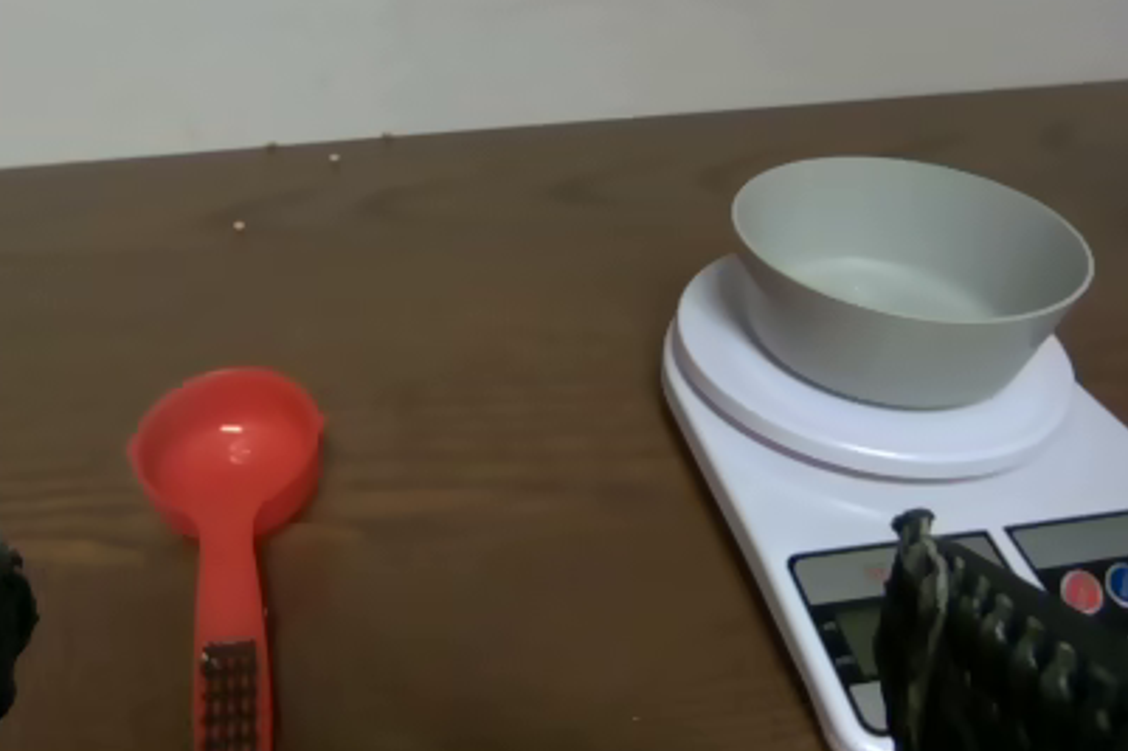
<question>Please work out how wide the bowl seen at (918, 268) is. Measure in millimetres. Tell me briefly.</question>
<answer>About 105 mm, judging by the image.</answer>
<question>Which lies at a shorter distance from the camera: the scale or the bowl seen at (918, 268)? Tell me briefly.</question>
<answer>The scale, by the look of it.</answer>
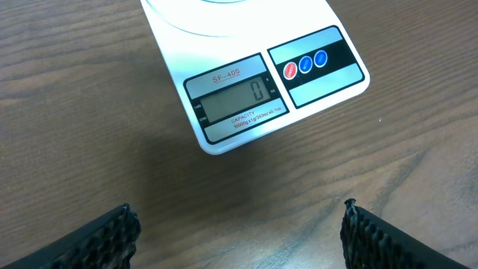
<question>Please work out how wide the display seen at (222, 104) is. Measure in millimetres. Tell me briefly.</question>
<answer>About 19 mm, judging by the image.</answer>
